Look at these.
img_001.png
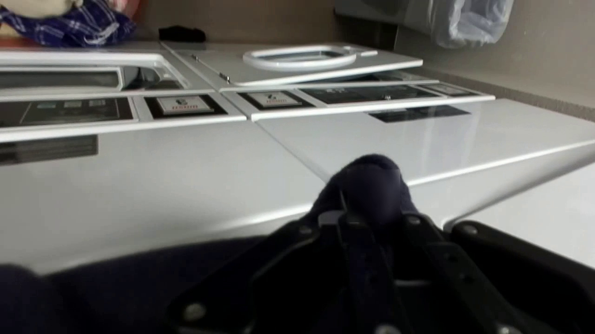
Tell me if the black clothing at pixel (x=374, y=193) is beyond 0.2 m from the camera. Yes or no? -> No.
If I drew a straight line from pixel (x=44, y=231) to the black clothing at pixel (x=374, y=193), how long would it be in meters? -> 0.263 m.
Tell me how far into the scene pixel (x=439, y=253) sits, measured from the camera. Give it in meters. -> 0.100 m.
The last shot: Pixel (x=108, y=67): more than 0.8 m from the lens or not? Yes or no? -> Yes.
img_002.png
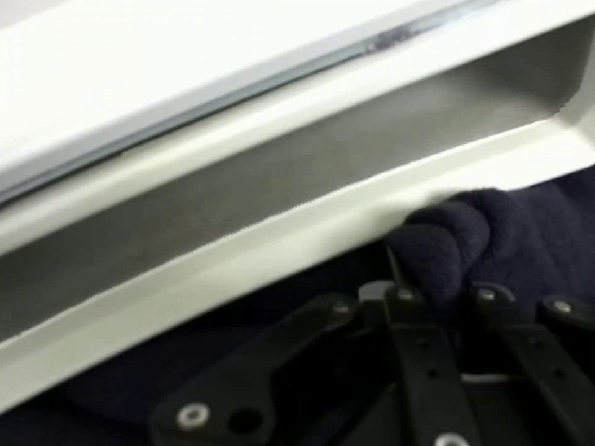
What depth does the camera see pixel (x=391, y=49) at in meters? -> 0.127 m.
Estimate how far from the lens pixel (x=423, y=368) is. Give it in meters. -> 0.088 m.
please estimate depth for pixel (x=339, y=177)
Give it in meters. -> 0.176 m.
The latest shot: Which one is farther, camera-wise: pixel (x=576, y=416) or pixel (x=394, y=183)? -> Pixel (x=394, y=183).
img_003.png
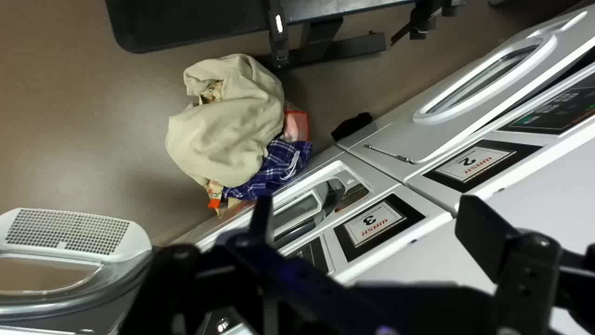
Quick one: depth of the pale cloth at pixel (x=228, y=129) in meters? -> 1.136 m.
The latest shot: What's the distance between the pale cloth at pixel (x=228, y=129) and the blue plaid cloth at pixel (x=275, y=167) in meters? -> 0.212 m.
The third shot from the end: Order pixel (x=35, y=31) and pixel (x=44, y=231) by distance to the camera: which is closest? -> Pixel (x=44, y=231).
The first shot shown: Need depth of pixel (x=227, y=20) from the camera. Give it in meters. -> 1.509 m.
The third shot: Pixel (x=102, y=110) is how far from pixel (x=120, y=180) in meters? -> 0.301 m.
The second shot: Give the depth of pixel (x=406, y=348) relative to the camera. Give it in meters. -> 0.094 m.
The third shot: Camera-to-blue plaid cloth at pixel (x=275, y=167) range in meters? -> 1.205 m.
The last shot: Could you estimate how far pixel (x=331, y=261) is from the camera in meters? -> 0.479 m.
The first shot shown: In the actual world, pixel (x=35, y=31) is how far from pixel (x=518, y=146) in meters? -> 1.238 m.
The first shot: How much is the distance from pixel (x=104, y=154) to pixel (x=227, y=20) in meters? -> 1.285 m.
